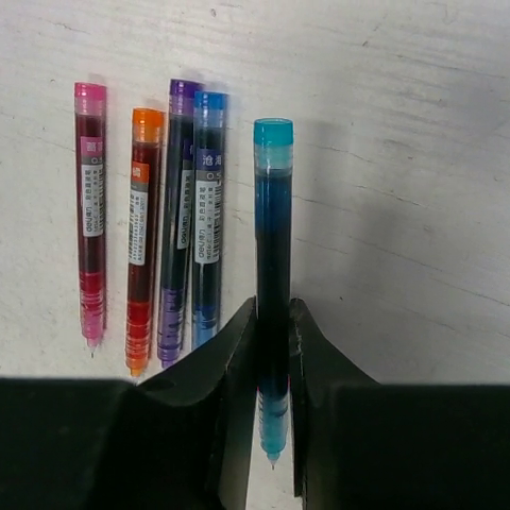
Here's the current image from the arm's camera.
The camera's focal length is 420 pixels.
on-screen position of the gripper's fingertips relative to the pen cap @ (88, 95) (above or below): Below.
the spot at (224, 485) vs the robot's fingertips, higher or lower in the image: Lower.
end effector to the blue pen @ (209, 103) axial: 41 millimeters.
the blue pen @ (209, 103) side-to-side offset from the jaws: Left 21 millimeters.
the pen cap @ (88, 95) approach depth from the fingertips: 60 millimeters.
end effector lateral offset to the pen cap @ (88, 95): Left 69 millimeters.
